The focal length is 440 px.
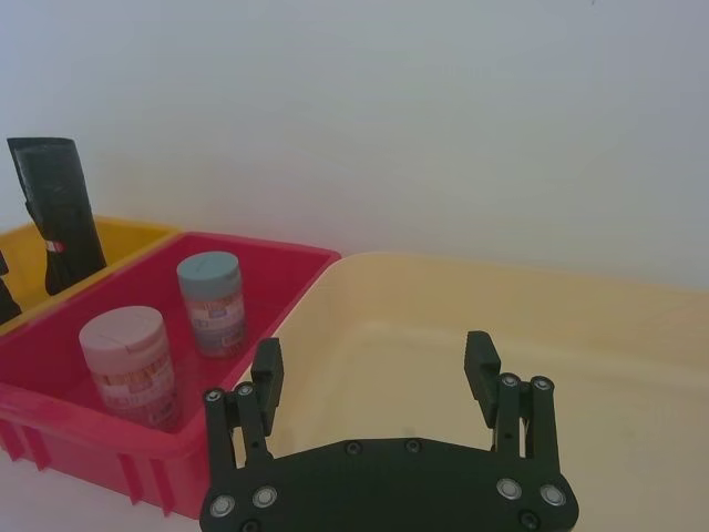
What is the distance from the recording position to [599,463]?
28.3cm

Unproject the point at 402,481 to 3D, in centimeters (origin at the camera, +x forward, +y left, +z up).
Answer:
(10.6, -1.1, -5.3)

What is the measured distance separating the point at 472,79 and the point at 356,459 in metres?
0.32

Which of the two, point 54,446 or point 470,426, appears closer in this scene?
point 54,446

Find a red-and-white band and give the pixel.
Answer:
(61, 245)

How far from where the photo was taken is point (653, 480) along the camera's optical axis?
27.2 cm

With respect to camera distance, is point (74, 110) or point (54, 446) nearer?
point (54, 446)

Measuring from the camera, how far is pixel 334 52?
1.216 ft

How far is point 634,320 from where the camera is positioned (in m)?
0.35

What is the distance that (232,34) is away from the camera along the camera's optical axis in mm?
394

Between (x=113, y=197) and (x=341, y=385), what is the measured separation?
0.38 metres

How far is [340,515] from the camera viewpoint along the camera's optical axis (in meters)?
0.10

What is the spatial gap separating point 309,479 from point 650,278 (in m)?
0.36

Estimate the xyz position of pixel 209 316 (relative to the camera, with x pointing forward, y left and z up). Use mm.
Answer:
(352, 119, -41)

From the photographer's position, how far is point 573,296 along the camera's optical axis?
14.12 inches

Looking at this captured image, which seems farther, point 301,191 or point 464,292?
point 301,191

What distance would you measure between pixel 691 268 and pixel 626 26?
195 millimetres

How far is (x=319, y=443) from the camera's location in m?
0.31
